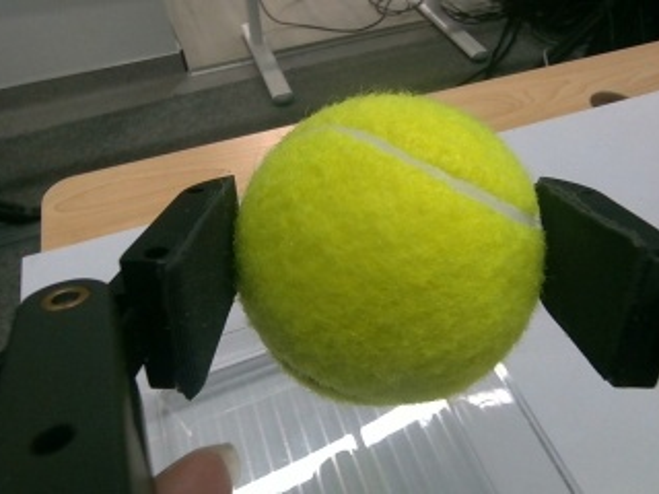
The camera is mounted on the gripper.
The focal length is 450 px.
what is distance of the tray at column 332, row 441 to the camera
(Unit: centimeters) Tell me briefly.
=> The depth is 23.3 centimeters.
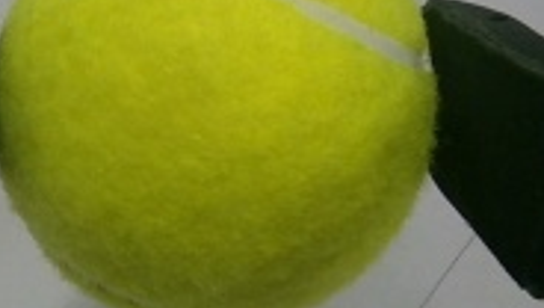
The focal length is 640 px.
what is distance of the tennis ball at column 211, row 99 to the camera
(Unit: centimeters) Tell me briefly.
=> The depth is 6.5 centimeters.
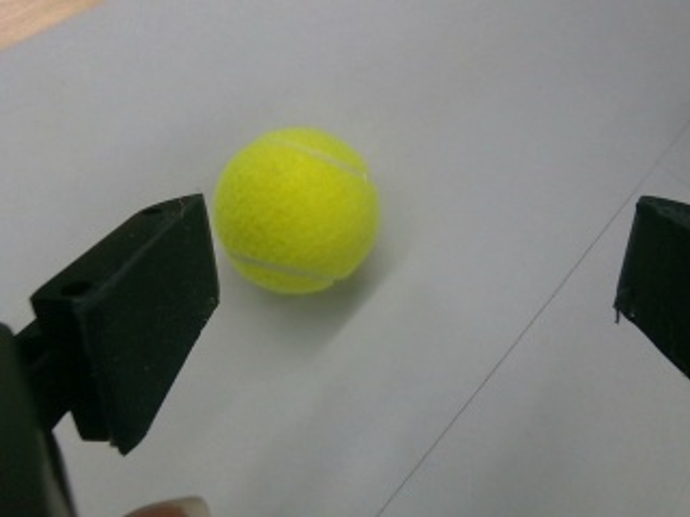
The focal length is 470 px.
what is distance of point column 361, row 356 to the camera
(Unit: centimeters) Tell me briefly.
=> The depth is 20.3 centimeters.
